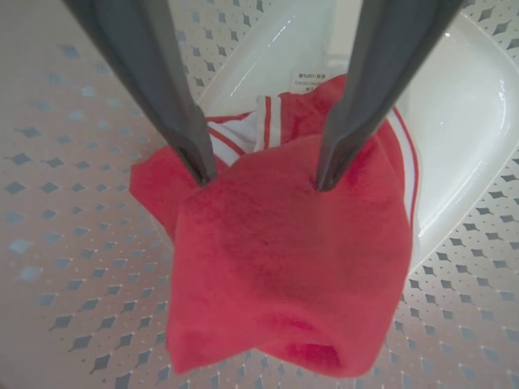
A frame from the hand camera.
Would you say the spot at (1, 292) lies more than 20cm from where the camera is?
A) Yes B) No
B) No
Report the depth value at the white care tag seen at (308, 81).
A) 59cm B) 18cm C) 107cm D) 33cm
B) 18cm
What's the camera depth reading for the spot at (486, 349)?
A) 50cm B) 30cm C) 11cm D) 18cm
C) 11cm
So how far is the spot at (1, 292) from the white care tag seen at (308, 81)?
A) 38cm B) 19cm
B) 19cm
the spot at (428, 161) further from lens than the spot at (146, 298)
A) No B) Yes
B) Yes
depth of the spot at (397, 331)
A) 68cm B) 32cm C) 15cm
C) 15cm
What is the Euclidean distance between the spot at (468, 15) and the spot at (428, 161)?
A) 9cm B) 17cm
A) 9cm
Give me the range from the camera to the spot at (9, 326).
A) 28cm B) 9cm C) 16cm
B) 9cm
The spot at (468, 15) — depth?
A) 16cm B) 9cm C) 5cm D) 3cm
A) 16cm
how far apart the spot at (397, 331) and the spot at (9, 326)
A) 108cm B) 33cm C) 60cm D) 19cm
D) 19cm
